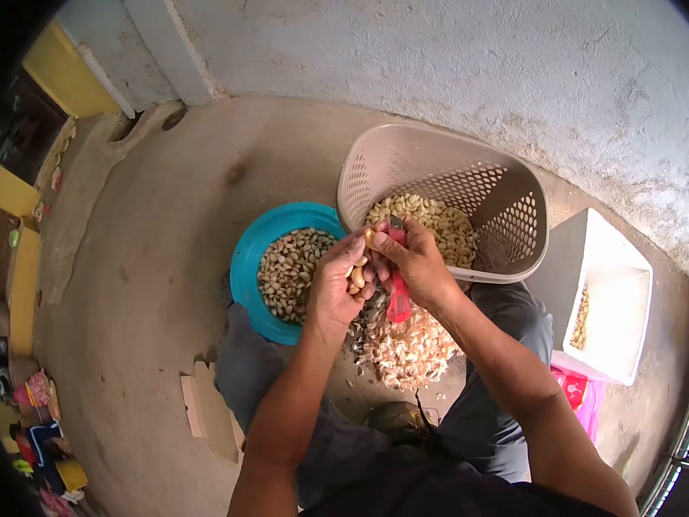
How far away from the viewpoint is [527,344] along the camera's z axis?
326 millimetres

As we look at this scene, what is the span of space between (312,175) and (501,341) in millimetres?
879

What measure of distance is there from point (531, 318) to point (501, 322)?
54 mm

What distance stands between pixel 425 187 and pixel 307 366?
2.043 feet

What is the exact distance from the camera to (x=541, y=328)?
1.069 ft

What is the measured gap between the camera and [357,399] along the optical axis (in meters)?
0.790

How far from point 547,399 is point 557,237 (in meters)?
0.587

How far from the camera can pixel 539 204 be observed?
0.467 m

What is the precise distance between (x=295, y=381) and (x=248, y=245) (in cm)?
51.8

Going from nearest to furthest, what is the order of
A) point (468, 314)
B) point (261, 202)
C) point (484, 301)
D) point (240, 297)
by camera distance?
point (468, 314) → point (484, 301) → point (240, 297) → point (261, 202)

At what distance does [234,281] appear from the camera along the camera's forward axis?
0.753 m

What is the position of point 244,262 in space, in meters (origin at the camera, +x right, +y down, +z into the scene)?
(-0.309, 0.011, 0.769)

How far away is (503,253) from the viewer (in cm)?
60.8

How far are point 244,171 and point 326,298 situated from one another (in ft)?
3.032

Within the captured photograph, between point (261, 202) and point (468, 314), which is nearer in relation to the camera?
point (468, 314)

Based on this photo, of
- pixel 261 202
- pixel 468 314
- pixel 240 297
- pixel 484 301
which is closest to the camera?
pixel 468 314

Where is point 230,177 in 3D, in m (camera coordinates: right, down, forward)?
(-0.508, -0.359, 1.056)

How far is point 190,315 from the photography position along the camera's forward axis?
37.66 inches

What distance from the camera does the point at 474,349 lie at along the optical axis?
1.016 feet

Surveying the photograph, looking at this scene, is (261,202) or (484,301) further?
(261,202)

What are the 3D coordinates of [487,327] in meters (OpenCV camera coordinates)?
(0.186, 0.090, 0.301)

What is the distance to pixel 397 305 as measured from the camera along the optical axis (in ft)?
1.231

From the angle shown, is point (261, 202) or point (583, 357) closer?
point (583, 357)
